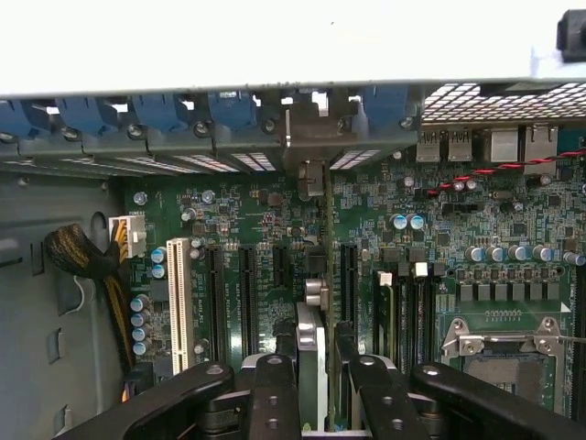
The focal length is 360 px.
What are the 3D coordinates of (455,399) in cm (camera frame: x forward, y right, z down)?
(9.0, 4.1, 4.4)

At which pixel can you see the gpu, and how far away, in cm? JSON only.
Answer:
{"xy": [310, 353], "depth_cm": 13.5}

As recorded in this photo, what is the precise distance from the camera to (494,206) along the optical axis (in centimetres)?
21.6

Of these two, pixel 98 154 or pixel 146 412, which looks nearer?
pixel 146 412

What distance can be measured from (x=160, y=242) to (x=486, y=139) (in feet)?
0.64

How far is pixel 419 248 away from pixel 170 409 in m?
0.17

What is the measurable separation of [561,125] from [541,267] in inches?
3.36

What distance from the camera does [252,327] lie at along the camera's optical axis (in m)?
0.22

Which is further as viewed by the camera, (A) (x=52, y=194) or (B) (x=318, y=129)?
(A) (x=52, y=194)

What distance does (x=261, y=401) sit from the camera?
0.279ft

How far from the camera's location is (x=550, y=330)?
22.0cm

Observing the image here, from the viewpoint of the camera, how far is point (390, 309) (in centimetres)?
20.4

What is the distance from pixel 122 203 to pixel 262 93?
16.2cm

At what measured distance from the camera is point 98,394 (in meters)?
0.20

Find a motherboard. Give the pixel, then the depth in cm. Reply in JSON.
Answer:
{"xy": [440, 248], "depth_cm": 21.8}

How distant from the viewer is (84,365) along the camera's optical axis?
0.617 feet

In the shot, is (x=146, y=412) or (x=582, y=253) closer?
(x=146, y=412)

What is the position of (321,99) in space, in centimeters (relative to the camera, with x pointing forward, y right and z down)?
(10.5, 0.9, -3.7)

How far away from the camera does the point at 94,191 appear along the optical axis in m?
0.20
